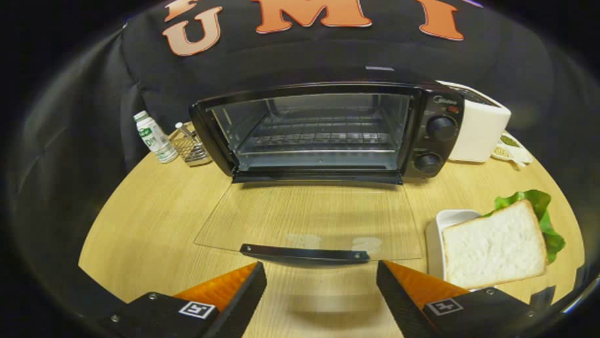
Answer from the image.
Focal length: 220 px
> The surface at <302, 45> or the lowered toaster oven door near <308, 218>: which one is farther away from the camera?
the surface at <302, 45>
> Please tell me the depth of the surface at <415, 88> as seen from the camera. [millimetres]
about 209 mm
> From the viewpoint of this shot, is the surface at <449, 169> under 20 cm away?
nope
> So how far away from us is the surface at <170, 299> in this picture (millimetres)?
about 71 mm
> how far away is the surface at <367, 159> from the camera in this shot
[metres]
about 0.352 m
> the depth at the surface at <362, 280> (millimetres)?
about 217 mm
